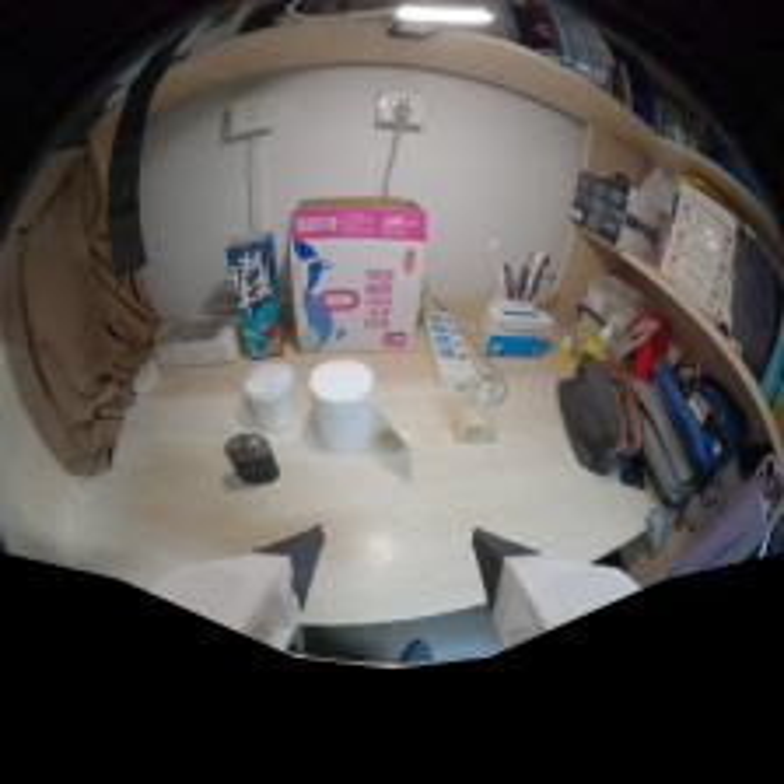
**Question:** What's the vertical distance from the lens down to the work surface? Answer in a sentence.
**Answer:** The camera is at 36.0cm.

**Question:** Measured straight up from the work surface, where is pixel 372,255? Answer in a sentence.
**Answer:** It's 19.8cm up.

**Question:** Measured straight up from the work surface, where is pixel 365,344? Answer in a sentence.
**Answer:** Its height is 2.0cm.

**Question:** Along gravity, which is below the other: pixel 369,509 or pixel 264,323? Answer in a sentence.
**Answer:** It's pixel 369,509.

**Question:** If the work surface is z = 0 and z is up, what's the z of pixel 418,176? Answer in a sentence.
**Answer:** Its height is 32.7cm.

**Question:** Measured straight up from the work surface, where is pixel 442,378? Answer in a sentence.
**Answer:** Its height is 2.2cm.

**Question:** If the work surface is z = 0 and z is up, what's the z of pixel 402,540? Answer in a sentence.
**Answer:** Its height is 0.0cm.

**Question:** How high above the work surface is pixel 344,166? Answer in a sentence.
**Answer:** Its height is 34.1cm.

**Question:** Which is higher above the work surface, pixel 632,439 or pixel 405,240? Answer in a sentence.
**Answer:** Pixel 405,240 is higher.

